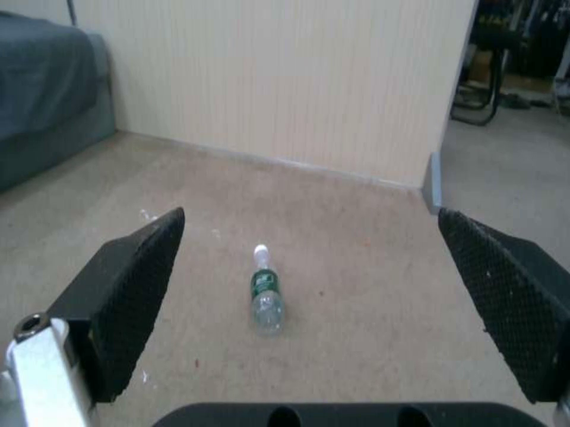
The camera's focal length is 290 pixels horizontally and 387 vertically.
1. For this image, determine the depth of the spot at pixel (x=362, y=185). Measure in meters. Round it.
Roughly 1.05 meters.
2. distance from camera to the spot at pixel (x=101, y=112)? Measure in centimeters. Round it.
Roughly 111 centimeters.
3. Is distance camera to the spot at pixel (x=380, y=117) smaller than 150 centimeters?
Yep.
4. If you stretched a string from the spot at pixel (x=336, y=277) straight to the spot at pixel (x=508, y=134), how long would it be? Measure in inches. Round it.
Roughly 70 inches.
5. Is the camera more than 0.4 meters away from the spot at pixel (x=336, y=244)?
Yep.
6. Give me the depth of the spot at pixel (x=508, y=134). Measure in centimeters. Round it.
Roughly 180 centimeters.
